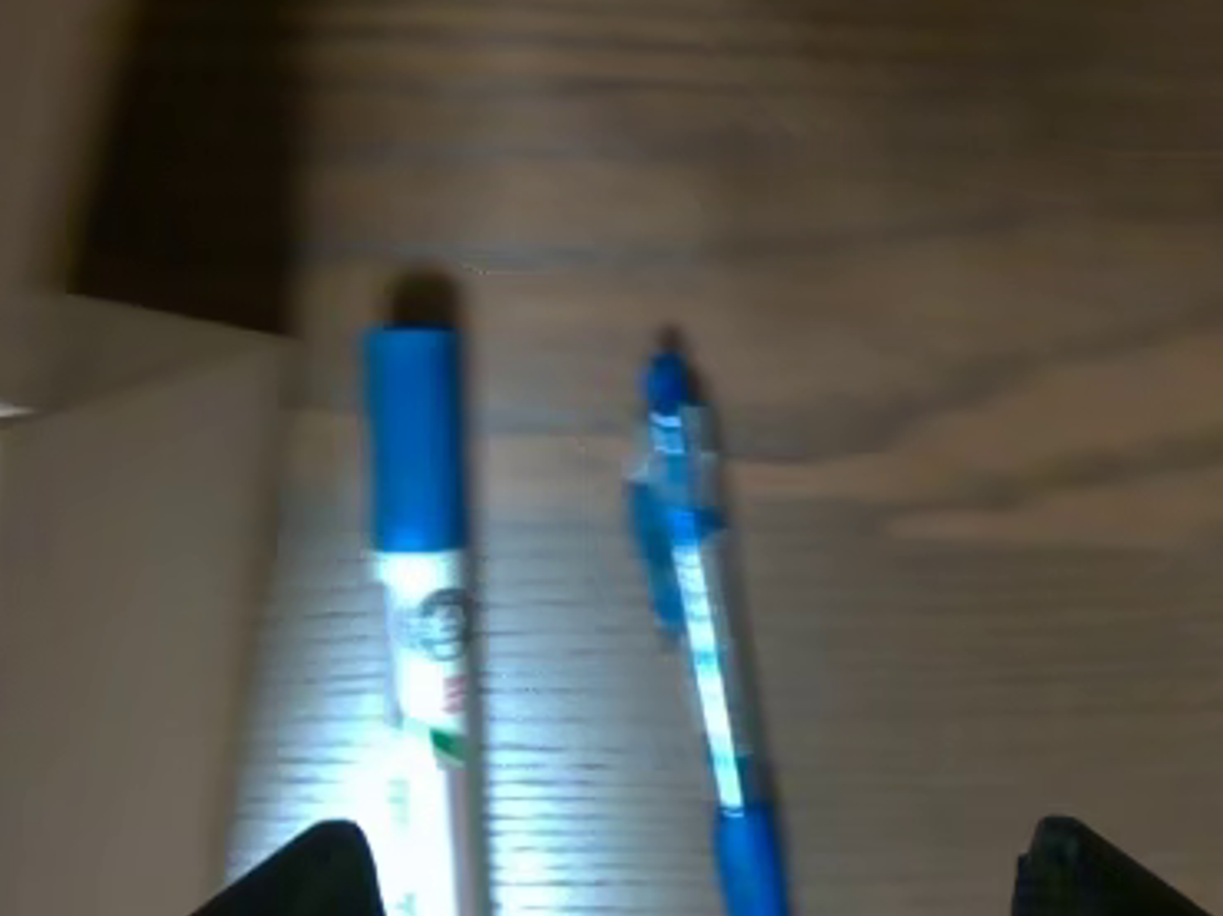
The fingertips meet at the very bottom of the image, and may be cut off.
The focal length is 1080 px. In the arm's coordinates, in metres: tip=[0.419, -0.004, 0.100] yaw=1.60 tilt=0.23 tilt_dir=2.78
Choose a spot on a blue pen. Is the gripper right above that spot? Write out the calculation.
Blue pen: pixel (675, 491)
Going straight down, the gripper lands at: (641, 578)
Error right in the image ~ 0.007 m
Error up in the image ~ 0.018 m
Image right, in the arm's axes = (cos(yaw), sin(yaw)) = (cos(1.60), sin(1.60)) = (-0.029, 1.000)
Image up, in the arm's axes = (-sin(yaw), cos(yaw)) = (-1.000, -0.029)
Move = error right * image right + error up * image up = 0.007 * (-0.029, 1.000) + 0.018 * (-1.000, -0.029) = (-0.018, 0.006) m
Target = tip + move = (0.419, -0.004) + (-0.018, 0.006) = (0.401, 0.002) m
Distance to move = sqrt((-0.018)**2 + 0.006**2) = 0.019 m
Lined up (within 0.02 m)? 0.019 < 0.02, so yes
